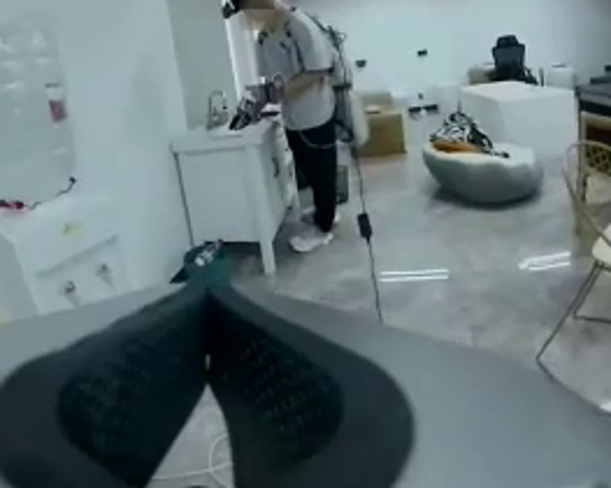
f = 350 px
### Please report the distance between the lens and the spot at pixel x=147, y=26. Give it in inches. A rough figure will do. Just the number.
56

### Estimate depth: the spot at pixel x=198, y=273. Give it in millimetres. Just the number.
1630

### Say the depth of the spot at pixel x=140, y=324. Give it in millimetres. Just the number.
88

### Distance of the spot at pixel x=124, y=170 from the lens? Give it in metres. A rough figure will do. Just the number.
1.39

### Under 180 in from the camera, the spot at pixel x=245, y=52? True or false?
true

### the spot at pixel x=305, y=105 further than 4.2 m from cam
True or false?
false

